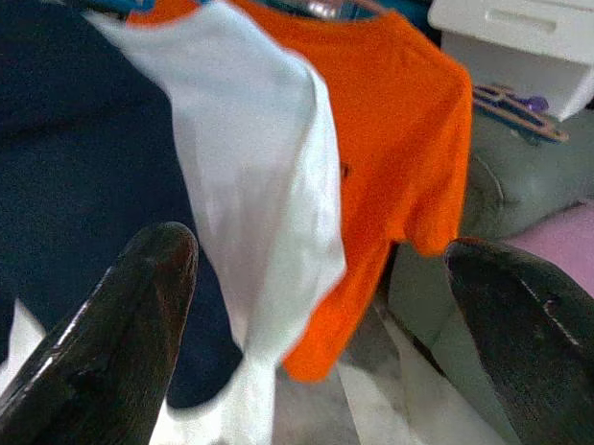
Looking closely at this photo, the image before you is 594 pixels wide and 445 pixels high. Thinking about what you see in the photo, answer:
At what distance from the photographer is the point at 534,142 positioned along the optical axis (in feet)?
2.173

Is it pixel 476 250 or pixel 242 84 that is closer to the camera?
pixel 476 250

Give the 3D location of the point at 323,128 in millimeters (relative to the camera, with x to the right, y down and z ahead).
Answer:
(25, -88, 361)

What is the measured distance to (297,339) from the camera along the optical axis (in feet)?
1.544

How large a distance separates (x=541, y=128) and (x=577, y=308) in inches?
28.59

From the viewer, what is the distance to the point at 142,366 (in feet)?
0.226

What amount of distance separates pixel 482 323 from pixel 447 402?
3.096ft

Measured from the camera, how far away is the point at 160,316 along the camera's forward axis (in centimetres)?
7.6

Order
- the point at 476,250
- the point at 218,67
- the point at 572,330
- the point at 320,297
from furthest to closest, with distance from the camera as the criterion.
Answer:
the point at 320,297, the point at 218,67, the point at 476,250, the point at 572,330

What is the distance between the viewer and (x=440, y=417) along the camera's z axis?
2.823 feet

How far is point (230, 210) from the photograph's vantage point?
1.285 feet

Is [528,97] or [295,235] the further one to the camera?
[528,97]

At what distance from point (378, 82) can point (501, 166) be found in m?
0.332

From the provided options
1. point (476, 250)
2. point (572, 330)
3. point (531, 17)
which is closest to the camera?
point (572, 330)

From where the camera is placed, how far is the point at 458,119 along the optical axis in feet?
1.439

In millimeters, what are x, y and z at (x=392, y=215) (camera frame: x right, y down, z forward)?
(127, -10, 512)

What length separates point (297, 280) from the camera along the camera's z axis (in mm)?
424

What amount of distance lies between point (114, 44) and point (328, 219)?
249 millimetres

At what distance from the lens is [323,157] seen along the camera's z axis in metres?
0.377

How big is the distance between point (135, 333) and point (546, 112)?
3.215 feet

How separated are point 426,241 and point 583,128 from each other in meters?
0.562

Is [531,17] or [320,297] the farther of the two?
[531,17]

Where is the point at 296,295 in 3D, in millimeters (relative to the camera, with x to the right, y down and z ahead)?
(-1, 81, 433)
